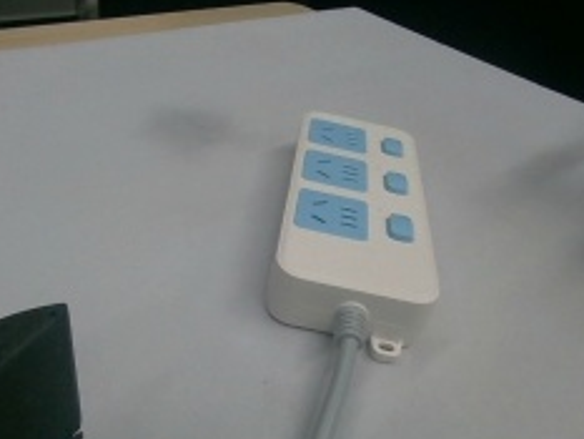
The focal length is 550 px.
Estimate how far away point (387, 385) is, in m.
0.222
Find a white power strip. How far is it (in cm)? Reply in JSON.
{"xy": [354, 254], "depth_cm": 23.6}
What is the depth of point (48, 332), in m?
0.079
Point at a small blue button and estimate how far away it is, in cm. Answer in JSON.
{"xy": [399, 224], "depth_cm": 25.7}
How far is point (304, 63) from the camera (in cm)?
47.9
